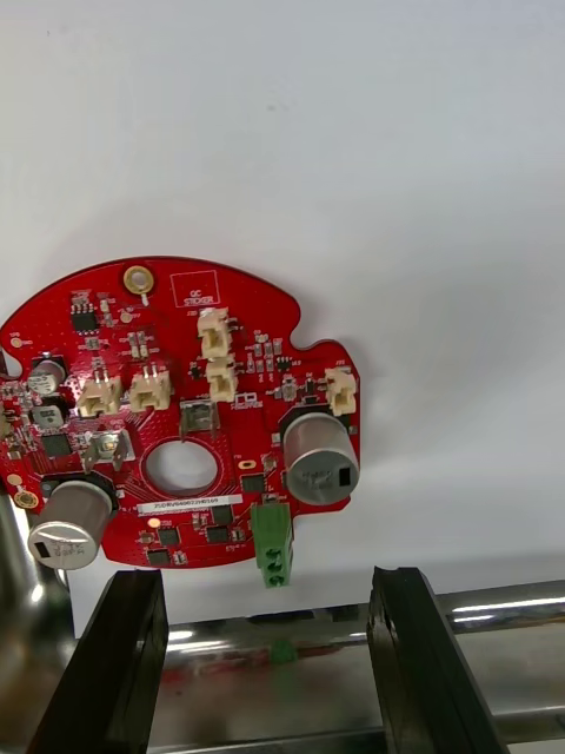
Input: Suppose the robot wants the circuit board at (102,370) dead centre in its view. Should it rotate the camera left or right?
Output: left
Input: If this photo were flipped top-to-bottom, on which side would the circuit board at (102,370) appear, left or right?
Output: left
